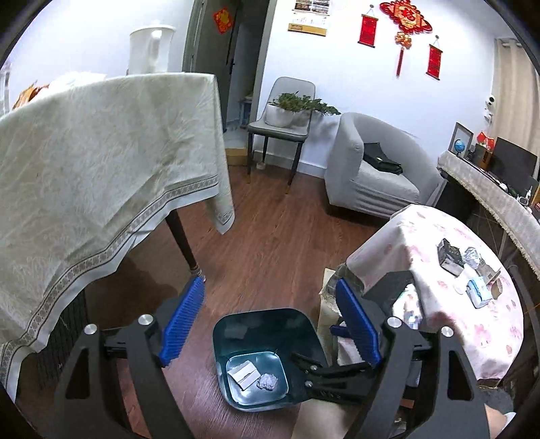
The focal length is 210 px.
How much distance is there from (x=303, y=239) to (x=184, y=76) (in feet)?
3.108

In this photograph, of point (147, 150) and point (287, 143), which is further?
point (287, 143)

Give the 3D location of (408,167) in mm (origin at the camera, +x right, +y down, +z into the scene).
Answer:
(1004, -403, 1196)

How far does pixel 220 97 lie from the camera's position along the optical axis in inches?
90.08

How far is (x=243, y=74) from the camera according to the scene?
245.8cm

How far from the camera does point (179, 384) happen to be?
451mm

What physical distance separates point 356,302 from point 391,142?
167.2cm

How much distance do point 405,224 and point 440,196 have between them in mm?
1466

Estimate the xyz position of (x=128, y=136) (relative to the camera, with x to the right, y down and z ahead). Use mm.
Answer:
(-205, -128, 234)

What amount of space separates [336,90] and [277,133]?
693mm

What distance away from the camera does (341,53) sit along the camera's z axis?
1.155 metres

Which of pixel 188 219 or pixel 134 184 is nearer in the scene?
pixel 134 184

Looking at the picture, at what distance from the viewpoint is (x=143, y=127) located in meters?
0.257

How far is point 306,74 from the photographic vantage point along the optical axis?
133.9 cm

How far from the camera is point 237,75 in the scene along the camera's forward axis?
2346 millimetres

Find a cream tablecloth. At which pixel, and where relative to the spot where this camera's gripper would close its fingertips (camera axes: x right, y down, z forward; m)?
(102, 162), offset (-0.222, -0.117, 0.072)

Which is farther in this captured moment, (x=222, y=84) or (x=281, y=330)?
(x=222, y=84)

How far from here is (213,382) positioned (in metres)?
0.483

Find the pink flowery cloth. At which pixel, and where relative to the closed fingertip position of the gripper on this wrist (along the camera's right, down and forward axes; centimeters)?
[423, 237], offset (31.3, -0.6, 20.2)
